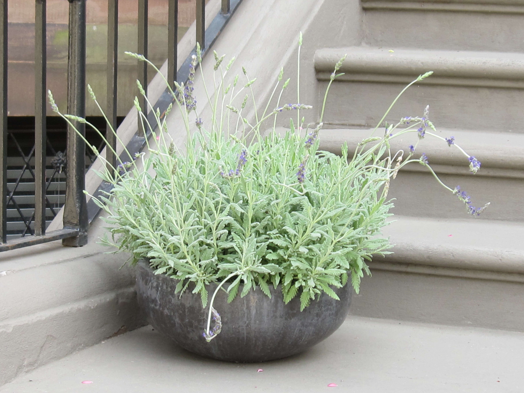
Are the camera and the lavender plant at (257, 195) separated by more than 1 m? Yes.
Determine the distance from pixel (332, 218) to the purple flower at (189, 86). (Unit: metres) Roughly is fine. 0.4 m.
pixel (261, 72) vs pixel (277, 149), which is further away Pixel (261, 72).
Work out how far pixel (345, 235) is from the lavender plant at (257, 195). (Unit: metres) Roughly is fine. 0.2 m.
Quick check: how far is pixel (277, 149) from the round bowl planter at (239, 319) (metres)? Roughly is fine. 0.4 m.
